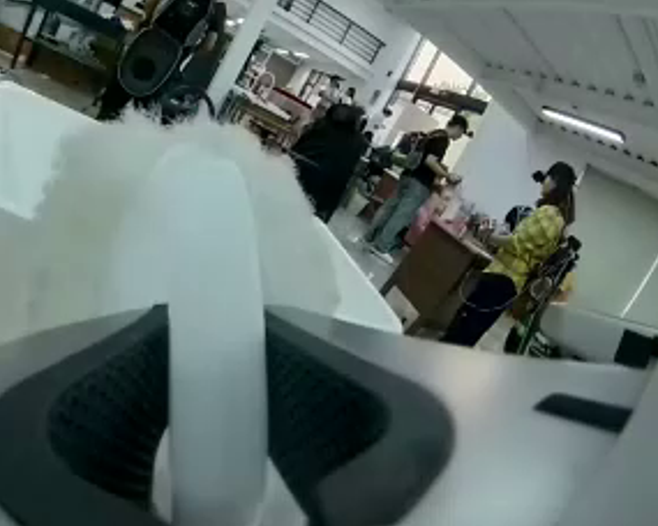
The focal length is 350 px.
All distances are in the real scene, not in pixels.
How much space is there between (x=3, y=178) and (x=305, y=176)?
155.8 centimetres

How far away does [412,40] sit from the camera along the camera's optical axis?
4.828 metres

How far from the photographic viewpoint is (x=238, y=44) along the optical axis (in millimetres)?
3066

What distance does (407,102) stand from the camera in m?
5.337

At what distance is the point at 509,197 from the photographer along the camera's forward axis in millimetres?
5941

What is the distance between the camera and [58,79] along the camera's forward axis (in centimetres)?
234.0

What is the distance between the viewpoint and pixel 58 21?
7.742ft

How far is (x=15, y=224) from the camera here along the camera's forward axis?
1.553 ft

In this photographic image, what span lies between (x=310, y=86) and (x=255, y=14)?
213.9 cm

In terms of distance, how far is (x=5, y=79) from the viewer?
5.490 feet

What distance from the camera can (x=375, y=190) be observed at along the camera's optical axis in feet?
15.983

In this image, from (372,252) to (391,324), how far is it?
2756 millimetres

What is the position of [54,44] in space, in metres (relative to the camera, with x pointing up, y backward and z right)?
(1.954, -2.121, -2.513)

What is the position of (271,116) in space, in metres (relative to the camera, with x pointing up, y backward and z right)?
(1.366, -3.102, -0.494)

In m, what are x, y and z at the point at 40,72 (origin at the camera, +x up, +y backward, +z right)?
(1.710, -2.212, -2.720)
